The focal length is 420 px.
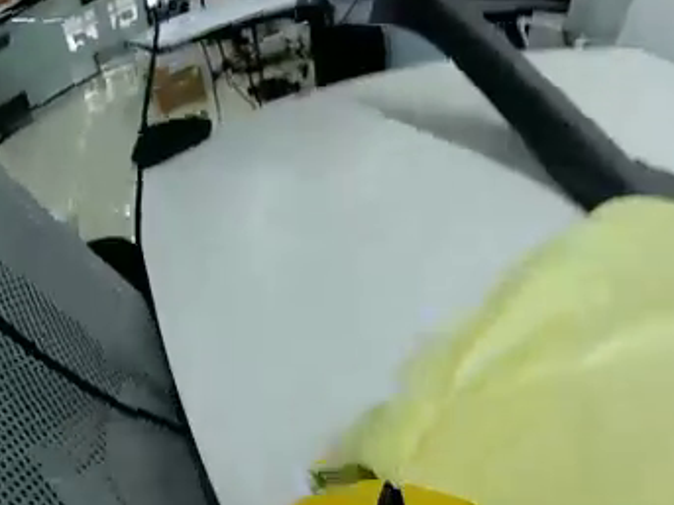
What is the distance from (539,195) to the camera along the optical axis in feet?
0.921

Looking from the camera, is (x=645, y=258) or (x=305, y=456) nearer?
(x=305, y=456)

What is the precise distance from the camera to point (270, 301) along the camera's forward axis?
0.233m

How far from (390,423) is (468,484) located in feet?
0.133

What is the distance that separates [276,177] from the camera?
0.349 metres

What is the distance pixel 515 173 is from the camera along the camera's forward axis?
12.07 inches

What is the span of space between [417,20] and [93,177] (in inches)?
120.30

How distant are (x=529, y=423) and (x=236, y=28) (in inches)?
21.73

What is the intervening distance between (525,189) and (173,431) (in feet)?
0.937

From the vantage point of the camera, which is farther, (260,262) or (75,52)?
(75,52)

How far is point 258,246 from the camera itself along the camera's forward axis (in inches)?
10.84

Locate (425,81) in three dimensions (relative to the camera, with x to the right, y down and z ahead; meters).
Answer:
(0.113, -0.232, 0.516)

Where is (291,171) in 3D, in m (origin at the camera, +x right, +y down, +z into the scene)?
(-0.039, -0.070, 0.352)

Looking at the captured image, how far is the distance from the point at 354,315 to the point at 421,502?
13.0 cm

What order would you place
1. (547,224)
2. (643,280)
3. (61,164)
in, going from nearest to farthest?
(643,280) → (547,224) → (61,164)

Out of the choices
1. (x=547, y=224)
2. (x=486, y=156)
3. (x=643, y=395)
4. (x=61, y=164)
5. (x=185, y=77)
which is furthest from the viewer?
(x=185, y=77)

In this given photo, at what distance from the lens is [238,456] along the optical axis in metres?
0.162

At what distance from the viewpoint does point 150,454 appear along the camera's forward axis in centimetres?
16.8

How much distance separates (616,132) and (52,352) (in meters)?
0.511

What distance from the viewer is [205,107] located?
3.446 meters

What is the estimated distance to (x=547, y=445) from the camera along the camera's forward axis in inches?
5.48

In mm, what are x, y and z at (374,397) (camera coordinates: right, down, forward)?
(16, 64, 175)
